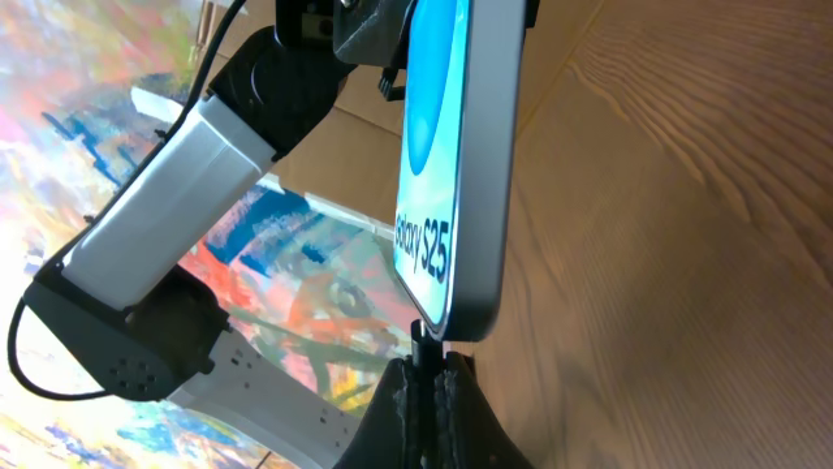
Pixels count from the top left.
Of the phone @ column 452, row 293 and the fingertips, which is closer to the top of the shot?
the phone @ column 452, row 293
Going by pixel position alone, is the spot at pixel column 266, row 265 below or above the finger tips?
above
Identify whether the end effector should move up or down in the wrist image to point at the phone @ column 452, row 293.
up
